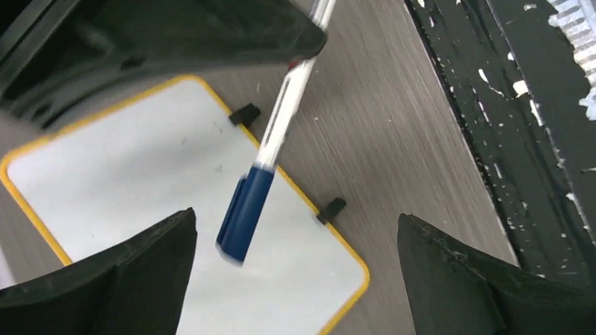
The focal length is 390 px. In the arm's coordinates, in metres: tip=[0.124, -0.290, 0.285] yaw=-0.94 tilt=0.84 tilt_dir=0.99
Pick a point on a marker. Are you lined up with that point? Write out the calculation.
Marker: pixel (250, 195)
Going straight down, the gripper lands at: (398, 165)
Offset right in the image ≈ -0.025 m
Offset up in the image ≈ 0.007 m, after correcting for the viewing angle (in raw pixels, the point is below the landing spot)
Image right, in the arm's axes = (cos(yaw), sin(yaw)) = (cos(-0.94), sin(-0.94)) = (0.590, -0.808)
Image up, in the arm's axes = (-sin(yaw), cos(yaw)) = (0.808, 0.590)
Move = offset right × image right + offset up × image up = -0.025 × (0.590, -0.808) + 0.007 × (0.808, 0.590) = (-0.009, 0.024) m
Target = tip + move = (0.124, -0.290) + (-0.009, 0.024) = (0.115, -0.266) m
Distance to move = √((-0.009)² + 0.024²) = 0.026 m
Lined up (within 0.02 m)? 0.026 ≥ 0.02, so no
